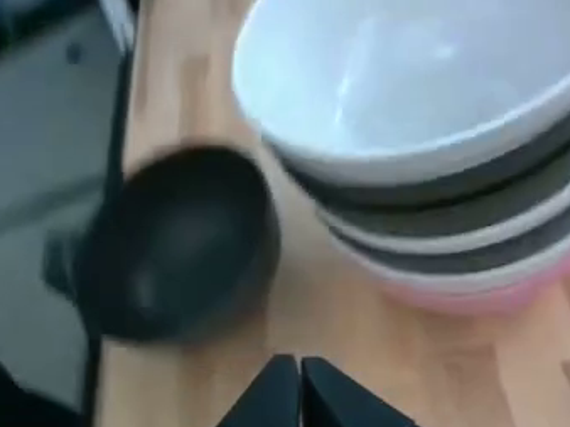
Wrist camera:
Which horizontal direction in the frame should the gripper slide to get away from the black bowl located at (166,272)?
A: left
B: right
B
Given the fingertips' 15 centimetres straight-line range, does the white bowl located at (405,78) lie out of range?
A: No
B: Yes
B
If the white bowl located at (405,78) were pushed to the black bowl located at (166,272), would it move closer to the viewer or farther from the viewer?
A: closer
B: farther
B
